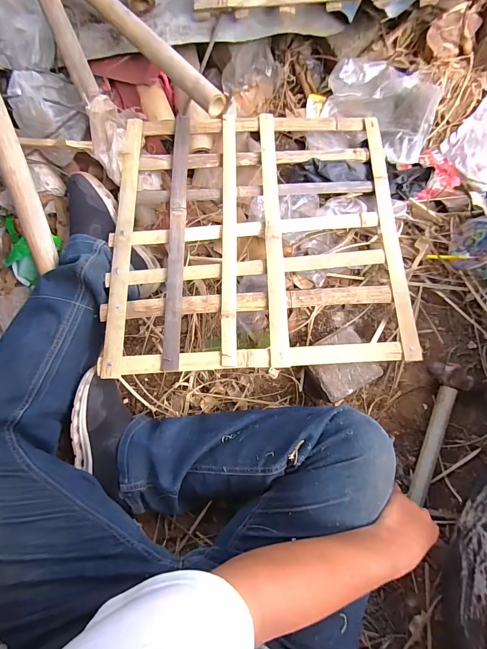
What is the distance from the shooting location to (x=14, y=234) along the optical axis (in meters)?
0.653

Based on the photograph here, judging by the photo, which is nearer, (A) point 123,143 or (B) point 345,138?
(A) point 123,143

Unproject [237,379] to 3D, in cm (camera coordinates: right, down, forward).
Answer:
(-1.3, 10.4, 59.8)

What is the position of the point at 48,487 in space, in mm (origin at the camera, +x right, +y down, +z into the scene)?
(-267, 224, 425)

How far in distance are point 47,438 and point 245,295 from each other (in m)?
0.385

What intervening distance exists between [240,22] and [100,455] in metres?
0.867

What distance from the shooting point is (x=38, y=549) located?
392 mm

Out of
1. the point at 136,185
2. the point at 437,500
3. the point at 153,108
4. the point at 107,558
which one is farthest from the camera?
the point at 153,108

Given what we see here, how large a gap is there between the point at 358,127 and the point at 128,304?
0.608 meters

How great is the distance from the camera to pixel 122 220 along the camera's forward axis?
0.596 meters

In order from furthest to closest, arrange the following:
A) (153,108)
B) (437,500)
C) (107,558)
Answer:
(153,108) → (437,500) → (107,558)

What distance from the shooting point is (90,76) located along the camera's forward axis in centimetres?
63.2

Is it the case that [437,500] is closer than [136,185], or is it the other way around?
[437,500]

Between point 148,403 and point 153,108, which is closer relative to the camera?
point 148,403

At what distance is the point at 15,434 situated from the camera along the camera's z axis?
0.440 m

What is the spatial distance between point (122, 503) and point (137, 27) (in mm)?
850

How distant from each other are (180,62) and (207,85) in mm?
71

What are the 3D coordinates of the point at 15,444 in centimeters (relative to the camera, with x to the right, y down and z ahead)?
(-31.9, 16.8, 43.3)

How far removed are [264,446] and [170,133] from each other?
2.135 feet

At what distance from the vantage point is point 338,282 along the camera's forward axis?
0.630 m

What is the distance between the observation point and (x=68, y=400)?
0.522m

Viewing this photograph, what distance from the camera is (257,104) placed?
2.483 ft

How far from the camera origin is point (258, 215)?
68.0cm
